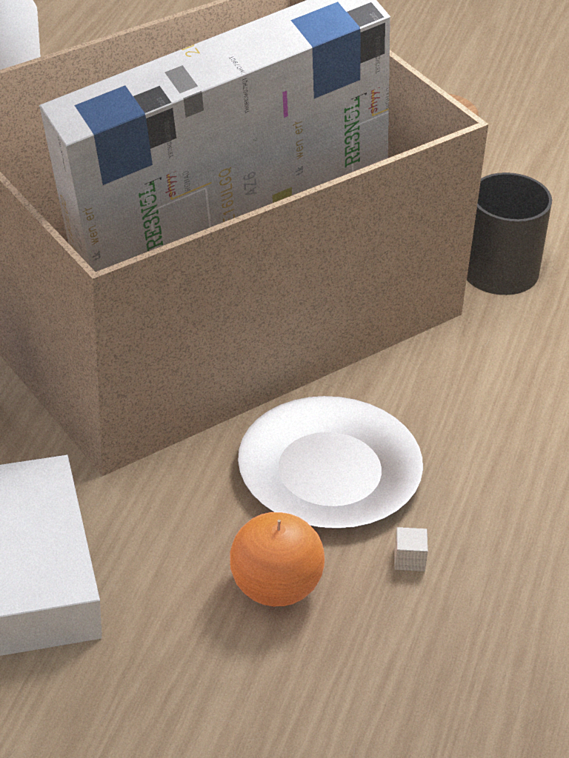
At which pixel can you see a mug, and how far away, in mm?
[507,240], 1636 mm

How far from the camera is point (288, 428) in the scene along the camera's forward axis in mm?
1519

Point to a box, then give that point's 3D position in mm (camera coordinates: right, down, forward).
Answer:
(221, 128), at (-52, -204, 1399)

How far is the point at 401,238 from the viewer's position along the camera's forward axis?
60.28 inches

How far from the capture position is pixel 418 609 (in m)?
1.384

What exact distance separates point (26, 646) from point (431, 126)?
1.972 feet

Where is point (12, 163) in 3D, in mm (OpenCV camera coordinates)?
(-254, -201, 1608)

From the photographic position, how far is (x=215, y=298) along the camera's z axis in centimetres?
143.0

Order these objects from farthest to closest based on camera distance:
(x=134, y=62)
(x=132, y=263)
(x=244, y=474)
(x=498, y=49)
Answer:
(x=498, y=49) > (x=134, y=62) > (x=244, y=474) > (x=132, y=263)

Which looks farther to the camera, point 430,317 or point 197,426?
point 430,317

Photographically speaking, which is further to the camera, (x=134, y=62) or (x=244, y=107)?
(x=134, y=62)

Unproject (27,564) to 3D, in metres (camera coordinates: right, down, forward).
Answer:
(-0.200, 0.145, 1.341)

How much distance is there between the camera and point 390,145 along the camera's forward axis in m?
1.640

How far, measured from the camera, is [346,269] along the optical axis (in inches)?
59.47

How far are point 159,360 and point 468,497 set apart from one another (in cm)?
29.1

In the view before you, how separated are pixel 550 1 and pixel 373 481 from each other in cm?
86.5

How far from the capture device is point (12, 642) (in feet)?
4.348

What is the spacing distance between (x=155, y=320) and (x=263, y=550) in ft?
0.695

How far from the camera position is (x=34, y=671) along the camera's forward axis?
132.4 cm
